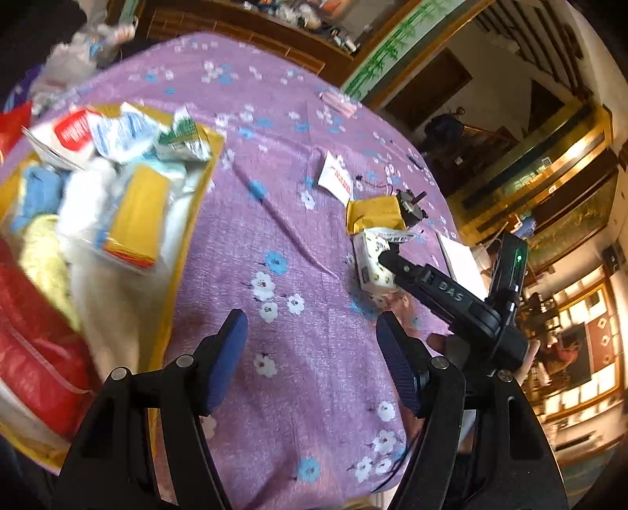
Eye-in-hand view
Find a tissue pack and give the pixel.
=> (371, 263)
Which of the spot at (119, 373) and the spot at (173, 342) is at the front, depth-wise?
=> the spot at (119, 373)
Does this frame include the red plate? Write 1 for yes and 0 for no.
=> 0
